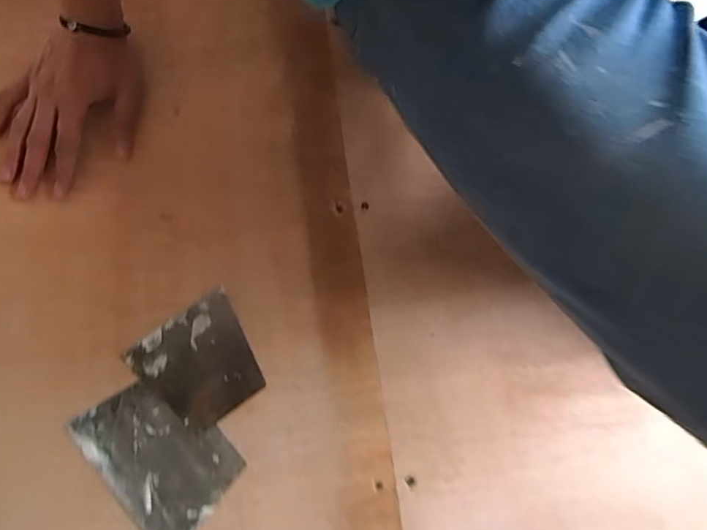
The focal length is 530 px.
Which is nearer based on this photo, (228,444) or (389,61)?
(389,61)

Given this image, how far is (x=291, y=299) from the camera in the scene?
1.611ft

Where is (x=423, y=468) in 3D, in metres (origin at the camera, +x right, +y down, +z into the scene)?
(0.058, 0.177, 0.482)

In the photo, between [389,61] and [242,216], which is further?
[242,216]

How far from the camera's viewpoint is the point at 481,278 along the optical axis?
51.5cm

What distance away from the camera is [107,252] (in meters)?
0.466

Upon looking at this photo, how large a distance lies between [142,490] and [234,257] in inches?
8.44

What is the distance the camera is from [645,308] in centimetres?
23.0

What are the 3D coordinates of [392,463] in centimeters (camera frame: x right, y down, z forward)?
(3.2, 17.2, 47.7)

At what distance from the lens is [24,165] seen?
1.498ft

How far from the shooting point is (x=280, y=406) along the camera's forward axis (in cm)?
46.9

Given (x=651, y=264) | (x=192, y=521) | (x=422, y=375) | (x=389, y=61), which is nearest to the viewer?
(x=651, y=264)

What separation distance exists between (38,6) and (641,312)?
583mm

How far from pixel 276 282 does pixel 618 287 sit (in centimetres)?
31.1

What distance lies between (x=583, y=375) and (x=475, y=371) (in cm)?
10.1

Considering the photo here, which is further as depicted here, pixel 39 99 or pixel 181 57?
pixel 181 57

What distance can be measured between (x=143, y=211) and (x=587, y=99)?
380 millimetres

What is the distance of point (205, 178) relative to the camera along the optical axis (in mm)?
500

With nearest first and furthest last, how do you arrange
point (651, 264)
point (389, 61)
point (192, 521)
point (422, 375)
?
point (651, 264)
point (389, 61)
point (192, 521)
point (422, 375)

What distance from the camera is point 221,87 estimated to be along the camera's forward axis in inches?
20.16

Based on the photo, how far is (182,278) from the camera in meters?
0.476

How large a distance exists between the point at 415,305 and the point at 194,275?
0.683 feet

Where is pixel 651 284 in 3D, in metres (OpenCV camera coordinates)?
(0.118, 0.007, 0.228)
